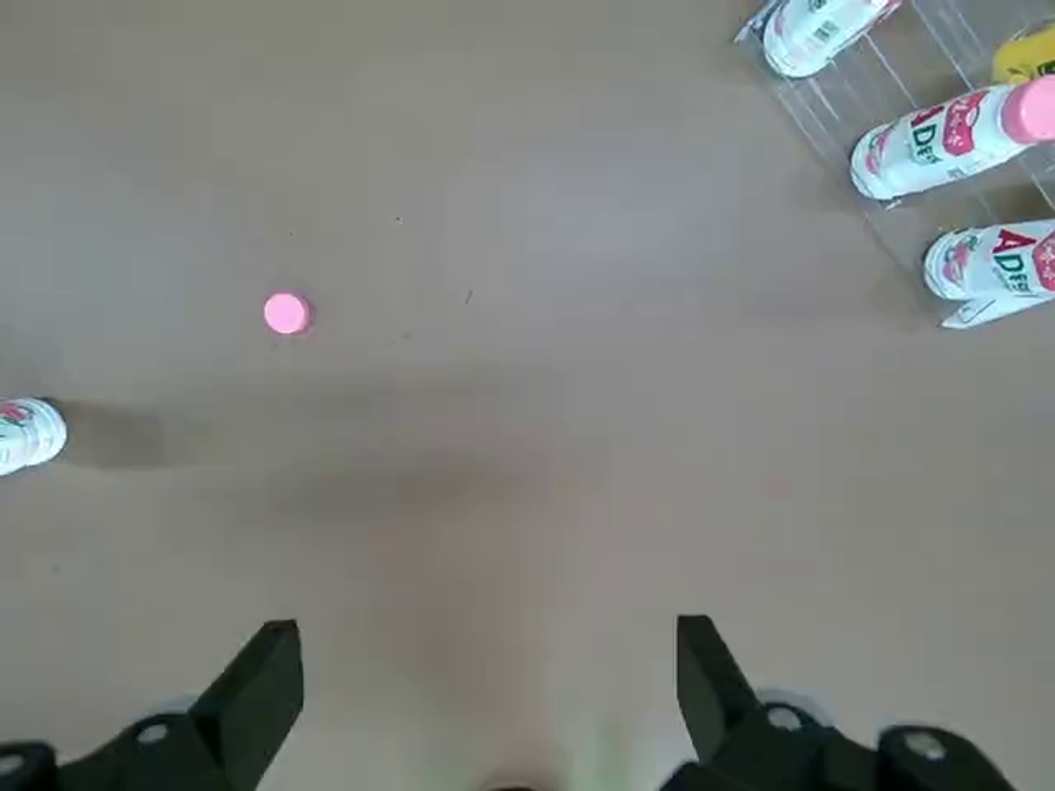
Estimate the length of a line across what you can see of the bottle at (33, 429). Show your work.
True size ≈ 6.7 cm
Opposite edges: (33, 397), (33, 465)
Apparent size = 465 - 397 = 68 px
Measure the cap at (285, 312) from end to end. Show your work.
True size ≈ 4.3 cm
Opposite edges: (270, 297), (302, 329)
Apparent size = √((302 - 270)² + (329 - 297)²) = 45 px
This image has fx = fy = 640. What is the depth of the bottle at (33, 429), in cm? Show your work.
Depth = focal length × true size / apparent size = 640 × 6.7 / 68 = 63.1 cm
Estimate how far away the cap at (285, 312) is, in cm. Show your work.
Depth = focal length × true size / apparent size = 640 × 4.3 / 45 = 61.2 cm
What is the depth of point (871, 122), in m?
0.58
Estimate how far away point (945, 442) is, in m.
0.64
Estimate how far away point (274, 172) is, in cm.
59.9
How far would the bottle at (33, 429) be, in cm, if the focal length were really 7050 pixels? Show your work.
Depth = focal length × true size / apparent size = 7050 × 6.7 / 68 = 694.6 cm
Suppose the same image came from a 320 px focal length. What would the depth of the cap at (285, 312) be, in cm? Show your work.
Depth = focal length × true size / apparent size = 320 × 4.3 / 45 = 30.6 cm
